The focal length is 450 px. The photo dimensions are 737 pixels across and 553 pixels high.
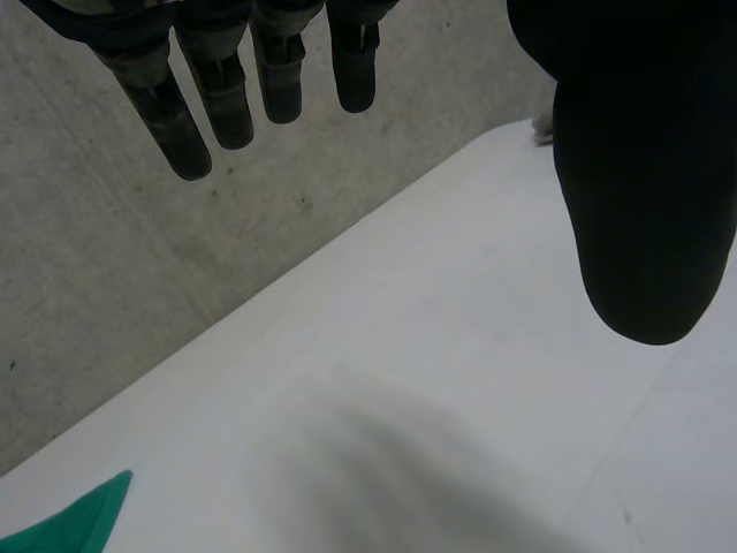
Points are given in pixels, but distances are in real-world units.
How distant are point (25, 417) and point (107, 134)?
35.0 cm

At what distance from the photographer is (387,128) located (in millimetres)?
775

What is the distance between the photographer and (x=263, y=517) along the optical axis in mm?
265

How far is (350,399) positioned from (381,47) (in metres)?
0.642

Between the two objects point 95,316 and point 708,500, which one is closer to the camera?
point 708,500

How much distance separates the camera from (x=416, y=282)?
44.4 centimetres

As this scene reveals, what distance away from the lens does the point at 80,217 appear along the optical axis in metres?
0.538

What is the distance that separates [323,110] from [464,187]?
10.02 inches

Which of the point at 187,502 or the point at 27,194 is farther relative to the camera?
the point at 27,194

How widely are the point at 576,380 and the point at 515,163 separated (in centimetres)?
44.3

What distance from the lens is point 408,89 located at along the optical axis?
31.20 inches

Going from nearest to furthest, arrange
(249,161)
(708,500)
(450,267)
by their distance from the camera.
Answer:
(708,500), (450,267), (249,161)

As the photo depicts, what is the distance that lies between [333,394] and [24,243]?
1.386 ft

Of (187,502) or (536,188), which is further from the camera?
(536,188)

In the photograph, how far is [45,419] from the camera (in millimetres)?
535

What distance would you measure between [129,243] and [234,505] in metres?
0.406

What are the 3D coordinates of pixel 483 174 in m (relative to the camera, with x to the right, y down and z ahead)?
(0.163, -0.152, 0.648)

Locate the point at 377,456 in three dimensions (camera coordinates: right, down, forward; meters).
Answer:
(0.004, 0.104, 0.266)

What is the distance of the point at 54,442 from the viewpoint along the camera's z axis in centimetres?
53.1

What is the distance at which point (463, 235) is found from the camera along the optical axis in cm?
48.9

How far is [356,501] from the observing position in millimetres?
245

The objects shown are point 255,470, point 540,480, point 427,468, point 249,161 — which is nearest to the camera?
point 540,480

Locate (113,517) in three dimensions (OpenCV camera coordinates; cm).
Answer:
(-18.9, 17.5, 33.0)
